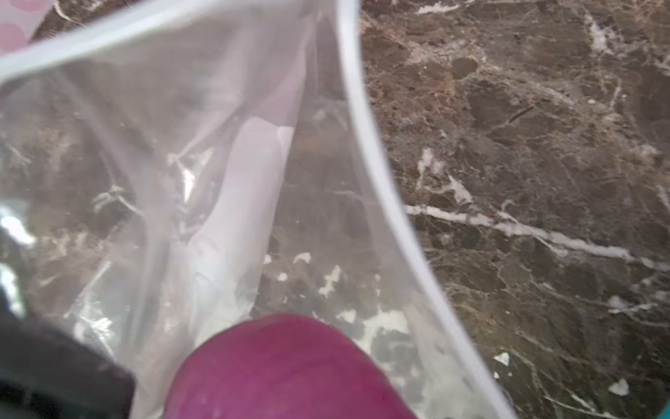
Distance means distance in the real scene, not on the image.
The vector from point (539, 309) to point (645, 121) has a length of 12 cm.
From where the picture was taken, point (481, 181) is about 27 cm away.
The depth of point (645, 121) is 26 cm.
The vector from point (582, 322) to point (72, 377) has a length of 25 cm.
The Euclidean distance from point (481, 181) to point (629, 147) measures 8 cm.
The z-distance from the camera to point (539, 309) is 25 cm.
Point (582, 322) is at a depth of 24 cm.
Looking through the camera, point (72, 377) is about 7 cm away.
